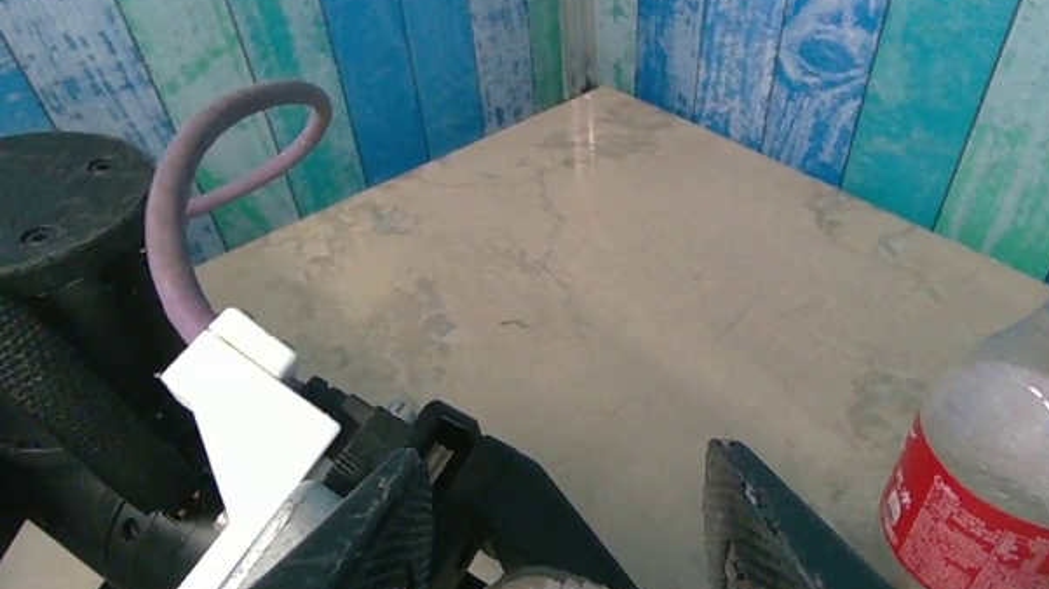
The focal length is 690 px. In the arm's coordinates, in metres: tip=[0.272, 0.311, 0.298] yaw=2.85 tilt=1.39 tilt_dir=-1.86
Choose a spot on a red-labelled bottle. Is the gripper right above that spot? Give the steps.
Red-labelled bottle: at (997, 506)
Where the gripper would land: below the image
Offset right in the image ~ 0.132 m
Offset up in the image ~ 0.068 m
Image right, in the arm's axes = (cos(yaw), sin(yaw)) = (cos(2.85), sin(2.85)) = (-0.958, 0.287)
Image up, in the arm's axes = (-sin(yaw), cos(yaw)) = (-0.287, -0.958)
Move = offset right * image right + offset up * image up = 0.132 * (-0.958, 0.287) + 0.068 * (-0.287, -0.958) = (-0.146, -0.027) m
Target = tip + move = (0.272, 0.311) + (-0.146, -0.027) = (0.126, 0.284) m
Length of the move = sqrt((-0.146)**2 + (-0.027)**2) = 0.148 m
Lined up (within 0.02 m)? 0.148 >= 0.02, so no
